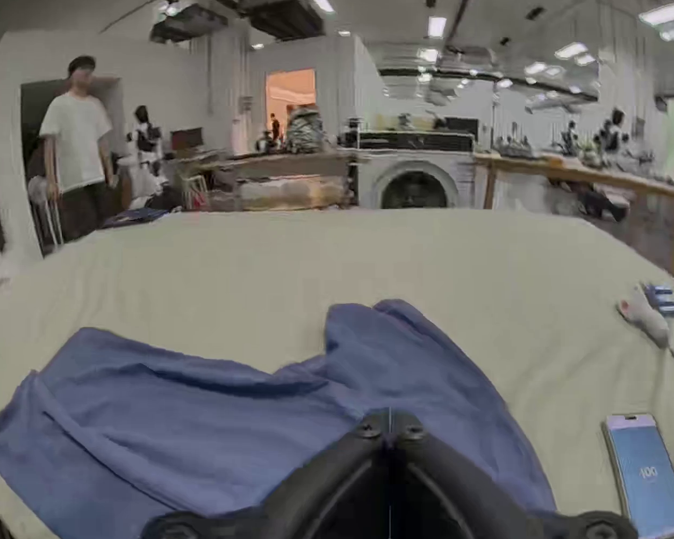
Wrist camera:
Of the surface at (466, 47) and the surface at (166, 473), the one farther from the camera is the surface at (466, 47).
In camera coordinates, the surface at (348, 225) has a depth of 909mm.
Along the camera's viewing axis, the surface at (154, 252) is 796mm out.
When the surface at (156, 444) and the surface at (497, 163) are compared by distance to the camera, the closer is the surface at (156, 444).
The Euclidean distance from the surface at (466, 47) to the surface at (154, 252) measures 8986mm.
